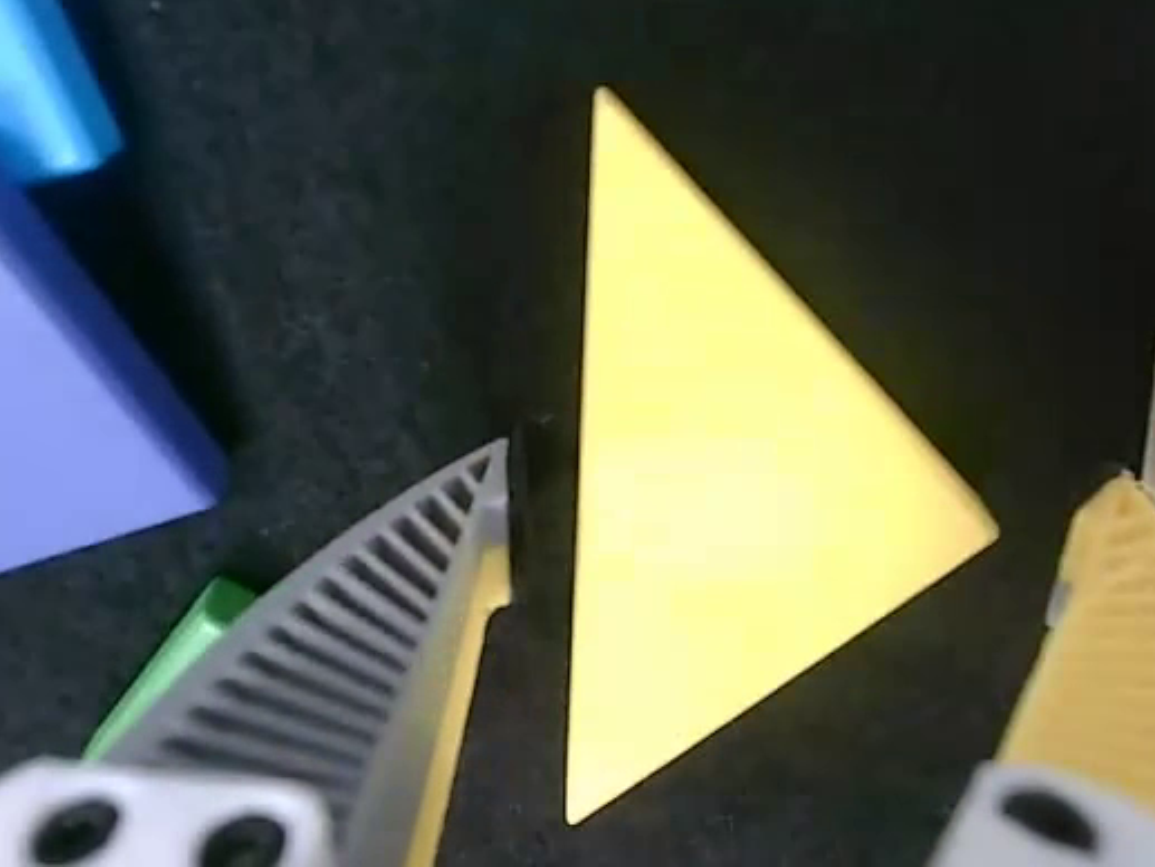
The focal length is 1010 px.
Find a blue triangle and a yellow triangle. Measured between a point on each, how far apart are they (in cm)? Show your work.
Blue triangle: pixel (41, 441), depth ~ 10.9 cm
Yellow triangle: pixel (765, 548), depth ~ 12.1 cm
Gap in the image plane ~ 8.1 cm
Depth gap = 12.1 - 10.9 = 1.2 cm
Total distance = sqrt(gap in the image plane**2 + depth gap**2) = sqrt(8.1**2 + 1.2**2) = 8.2 cm
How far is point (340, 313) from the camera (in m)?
0.113
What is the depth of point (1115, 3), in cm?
9.8
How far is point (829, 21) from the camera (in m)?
0.099
